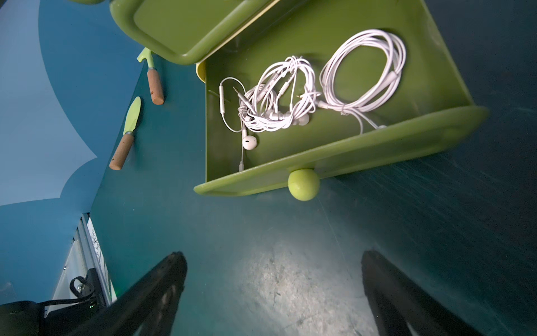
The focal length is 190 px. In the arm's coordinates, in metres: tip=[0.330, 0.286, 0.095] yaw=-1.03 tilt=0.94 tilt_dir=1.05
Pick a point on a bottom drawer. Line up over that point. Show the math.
Bottom drawer: pixel (435, 73)
Going straight down, the gripper lands at: (322, 250)
Error right in the image ≈ 0.093 m
Error up in the image ≈ 0.109 m
Image right, in the arm's axes = (cos(yaw), sin(yaw)) = (cos(-1.03), sin(-1.03)) = (0.515, -0.857)
Image up, in the arm's axes = (-sin(yaw), cos(yaw)) = (0.857, 0.515)
Move = error right · image right + error up · image up = 0.093 · (0.515, -0.857) + 0.109 · (0.857, 0.515) = (0.141, -0.024) m
Target = tip + move = (0.330, 0.286) + (0.141, -0.024) = (0.471, 0.262) m
Distance to move = √(0.141² + (-0.024)²) = 0.143 m
Already lined up (within 0.02 m)? 0.143 ≥ 0.02, so no
